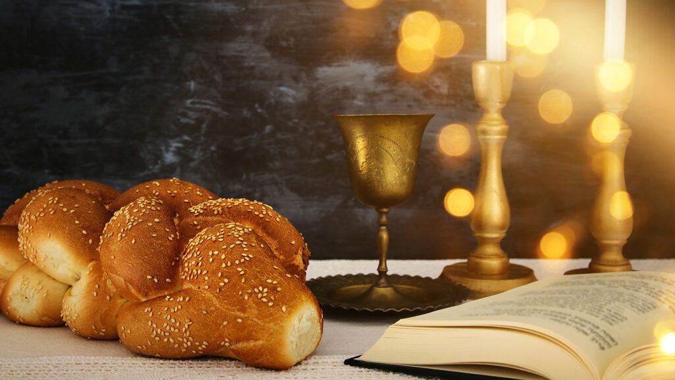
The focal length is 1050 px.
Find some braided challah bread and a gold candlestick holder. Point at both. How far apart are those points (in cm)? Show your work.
Braided challah bread: pixel (209, 278), depth: about 69.8 cm
Gold candlestick holder: pixel (489, 190), depth: about 90.2 cm
Difference in the image plane: about 22.4 cm
Depth difference = 90.2 - 69.8 = 20.4 cm
Total distance = sqrt(difference in the image plane^2 + depth difference^2) = sqrt(22.4^2 + 20.4^2) = 30.3 cm
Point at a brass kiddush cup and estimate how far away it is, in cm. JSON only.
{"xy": [383, 191], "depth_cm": 81.1}
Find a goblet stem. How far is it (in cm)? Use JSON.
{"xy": [383, 247], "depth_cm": 83.2}
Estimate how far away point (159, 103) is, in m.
1.080
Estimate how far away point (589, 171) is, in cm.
109.4
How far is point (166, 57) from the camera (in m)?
1.075
